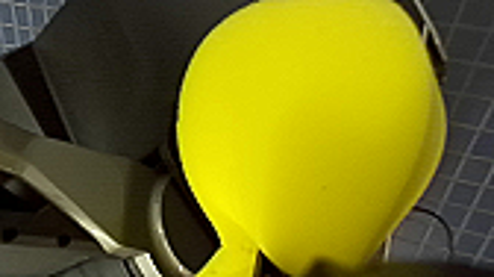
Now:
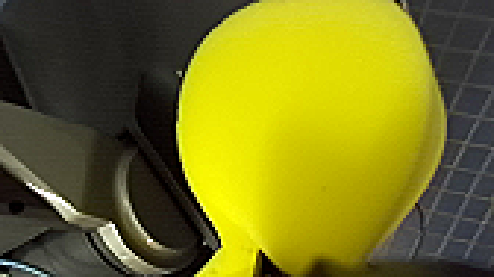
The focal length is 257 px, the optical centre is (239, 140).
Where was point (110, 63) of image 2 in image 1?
[140, 90]
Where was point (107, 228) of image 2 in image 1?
[143, 257]
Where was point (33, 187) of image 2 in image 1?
[78, 222]
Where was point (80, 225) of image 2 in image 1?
[119, 255]
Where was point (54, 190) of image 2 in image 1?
[96, 224]
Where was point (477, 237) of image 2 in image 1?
out of view
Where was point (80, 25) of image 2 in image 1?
[112, 52]
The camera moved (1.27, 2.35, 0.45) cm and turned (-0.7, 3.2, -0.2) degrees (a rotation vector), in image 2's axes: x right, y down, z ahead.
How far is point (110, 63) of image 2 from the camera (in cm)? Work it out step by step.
Match in image 1: (140, 90)
Lens distortion: small
With the camera's turn undone = (140, 90) rotated by (0.7, -3.2, 0.2) degrees = (123, 85)
Shift in y = 85 - 63 = 22 px
Pixels from centre = 85 - 140 = -55 px
Depth = (focal length × move down - pixels from centre × move ahead) / shift = (257 × 2.35 - (-55) × 0.45) / 22 = (603.95 - (-24.75)) / 22 = 628.7 / 22 = 28.6 cm
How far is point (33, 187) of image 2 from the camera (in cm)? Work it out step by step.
Match in image 1: (78, 222)
Lens distortion: small
With the camera's turn undone = (78, 222) rotated by (0.7, -3.2, 0.2) degrees = (58, 221)
Shift in y = 221 - 187 = 34 px
Pixels from centre = 221 - 140 = 81 px
Depth = (focal length × move down - pixels from centre × move ahead) / shift = (257 × 2.35 - 81 × 0.45) / 34 = (603.95 - 36.45) / 34 = 567.5 / 34 = 16.7 cm
